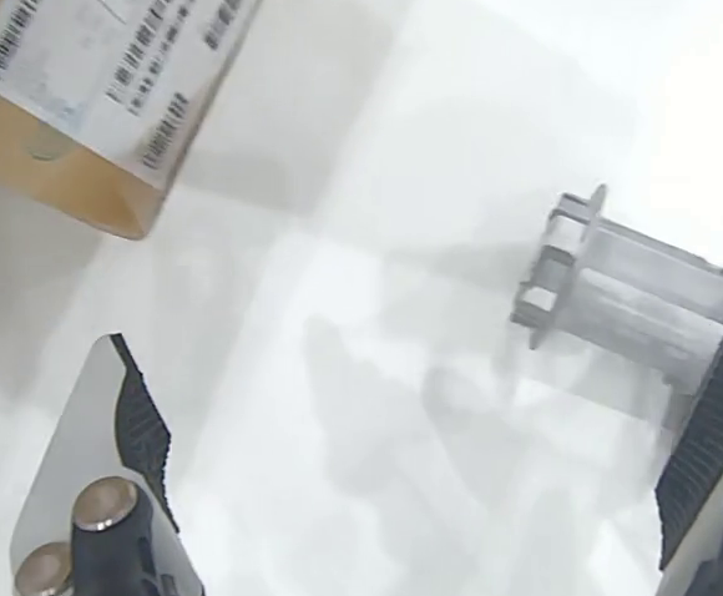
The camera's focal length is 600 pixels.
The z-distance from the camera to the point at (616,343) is 7.2 inches.
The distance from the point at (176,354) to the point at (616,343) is 7.0 inches.
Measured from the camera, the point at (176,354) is 10.5 inches away.
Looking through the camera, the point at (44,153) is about 8.0 inches away.
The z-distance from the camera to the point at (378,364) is 9.5 inches.
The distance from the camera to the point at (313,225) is 10.1 inches.
